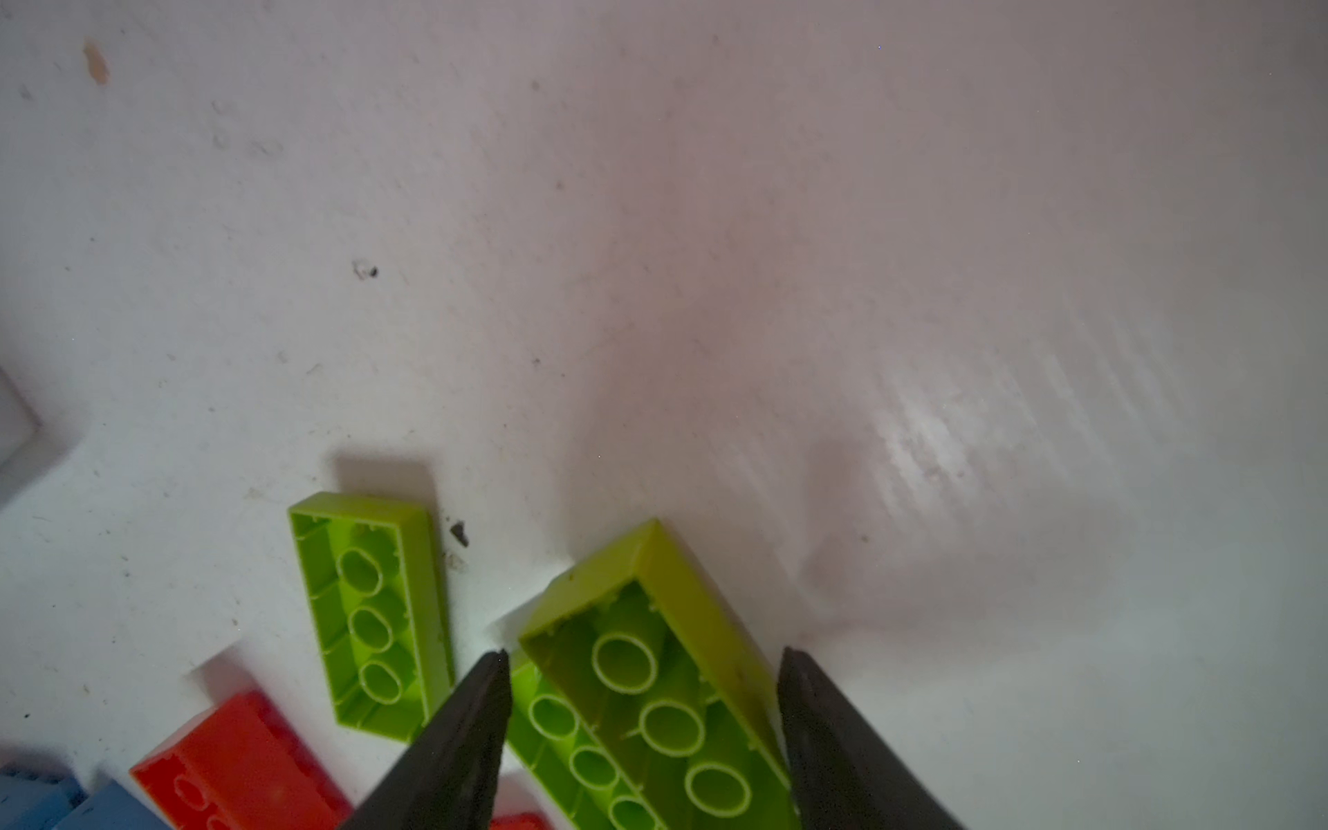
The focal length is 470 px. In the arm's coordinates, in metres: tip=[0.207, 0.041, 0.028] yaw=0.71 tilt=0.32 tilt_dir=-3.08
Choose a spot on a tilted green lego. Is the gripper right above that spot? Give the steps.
Tilted green lego: pixel (661, 683)
Where the gripper would land: (633, 677)
Offset right in the image ≈ 0.006 m
Offset up in the image ≈ 0.000 m
Image right, in the arm's axes = (cos(yaw), sin(yaw)) = (cos(0.71), sin(0.71)) = (0.758, 0.652)
Image up, in the arm's axes = (-sin(yaw), cos(yaw)) = (-0.652, 0.758)
Move = offset right · image right + offset up · image up = 0.006 · (0.758, 0.652) + 0.000 · (-0.652, 0.758) = (0.005, 0.004) m
Target = tip + move = (0.207, 0.041) + (0.005, 0.004) = (0.212, 0.045) m
Distance to move = √(0.005² + 0.004²) = 0.006 m
Lined up (within 0.02 m)? 0.006 < 0.02, so yes
